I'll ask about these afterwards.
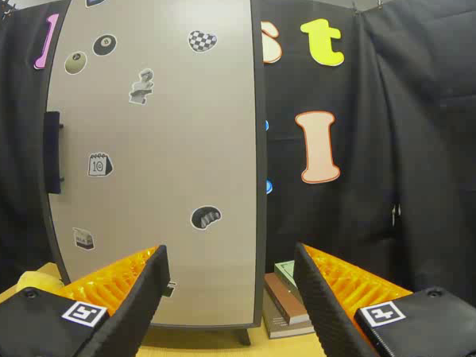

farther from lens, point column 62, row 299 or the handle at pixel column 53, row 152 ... the handle at pixel column 53, row 152
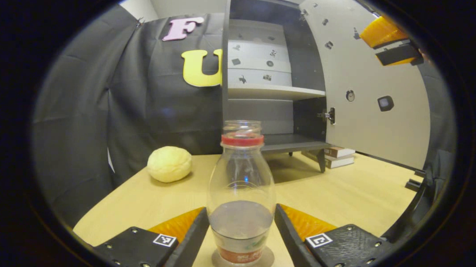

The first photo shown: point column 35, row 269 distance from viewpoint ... 81.6 cm
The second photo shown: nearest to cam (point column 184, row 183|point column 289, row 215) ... point column 289, row 215
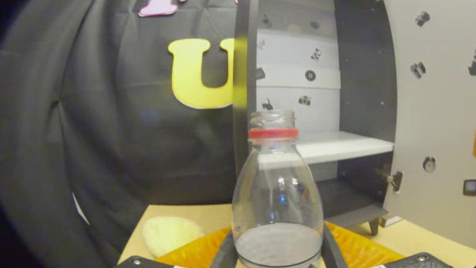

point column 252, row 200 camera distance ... 10.9 cm
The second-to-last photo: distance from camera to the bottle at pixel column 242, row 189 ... 10.6 cm
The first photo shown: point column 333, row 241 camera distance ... 98.4 cm
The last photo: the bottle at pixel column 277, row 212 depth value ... 10.1 cm
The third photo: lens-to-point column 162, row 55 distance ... 69.7 cm
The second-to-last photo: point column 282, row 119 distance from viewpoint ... 70.1 cm
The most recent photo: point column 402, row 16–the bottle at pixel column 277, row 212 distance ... 55.5 cm
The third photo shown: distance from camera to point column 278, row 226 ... 9.8 cm
